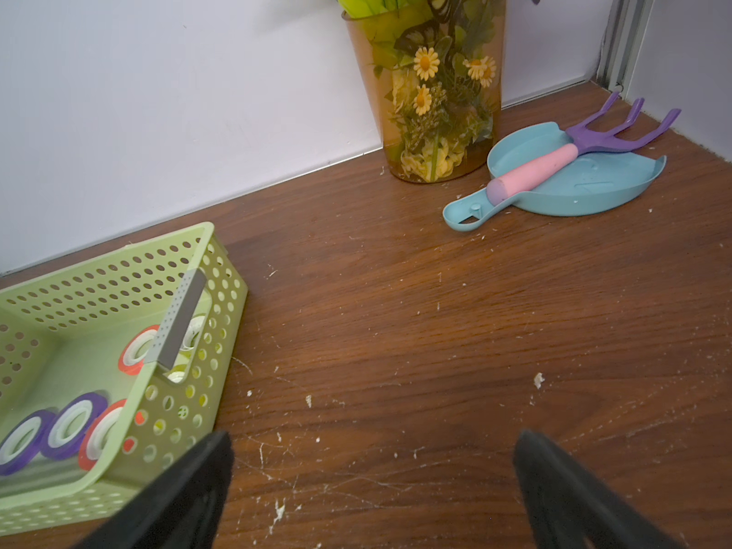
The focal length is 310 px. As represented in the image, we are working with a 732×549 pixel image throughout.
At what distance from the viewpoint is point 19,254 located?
1.873 ft

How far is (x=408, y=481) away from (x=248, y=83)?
47.1 cm

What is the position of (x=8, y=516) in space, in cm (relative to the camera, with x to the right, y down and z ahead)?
(-21.5, 13.5, 18.0)

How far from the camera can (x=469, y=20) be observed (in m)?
0.277

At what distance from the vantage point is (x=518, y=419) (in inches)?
7.71

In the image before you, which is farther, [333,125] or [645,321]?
[333,125]

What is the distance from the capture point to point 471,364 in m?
0.227

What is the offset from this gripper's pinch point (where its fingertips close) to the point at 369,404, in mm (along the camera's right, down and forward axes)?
(-1, 39, 135)

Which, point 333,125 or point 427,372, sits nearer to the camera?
point 427,372

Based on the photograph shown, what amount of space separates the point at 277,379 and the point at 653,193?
14.53 inches

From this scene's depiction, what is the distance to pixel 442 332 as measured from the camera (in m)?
0.250

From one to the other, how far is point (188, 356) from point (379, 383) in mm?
183

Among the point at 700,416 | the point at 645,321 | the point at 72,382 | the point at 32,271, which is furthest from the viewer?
the point at 32,271

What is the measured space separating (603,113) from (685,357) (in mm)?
286

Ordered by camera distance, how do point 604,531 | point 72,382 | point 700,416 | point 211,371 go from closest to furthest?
point 604,531, point 700,416, point 211,371, point 72,382

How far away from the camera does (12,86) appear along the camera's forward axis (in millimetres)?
402

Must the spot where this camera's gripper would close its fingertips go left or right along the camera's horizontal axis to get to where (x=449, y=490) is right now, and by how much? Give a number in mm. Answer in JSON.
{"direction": "right", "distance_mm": 45}

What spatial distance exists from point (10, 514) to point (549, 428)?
326 millimetres

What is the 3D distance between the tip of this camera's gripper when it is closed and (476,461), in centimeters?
12.6

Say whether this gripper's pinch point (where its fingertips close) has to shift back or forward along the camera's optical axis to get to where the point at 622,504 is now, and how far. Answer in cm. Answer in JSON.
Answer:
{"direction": "back", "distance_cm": 2.8}

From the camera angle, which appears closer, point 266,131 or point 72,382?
point 72,382

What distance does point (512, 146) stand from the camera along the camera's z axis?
1.160 ft

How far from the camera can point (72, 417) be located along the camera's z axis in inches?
11.83

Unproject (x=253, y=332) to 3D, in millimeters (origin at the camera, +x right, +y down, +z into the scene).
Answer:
(-113, 55, 306)

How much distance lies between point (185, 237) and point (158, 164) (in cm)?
26.9

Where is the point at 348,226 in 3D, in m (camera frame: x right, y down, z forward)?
(-0.021, -0.054, 0.377)

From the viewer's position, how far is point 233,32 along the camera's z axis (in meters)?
0.384
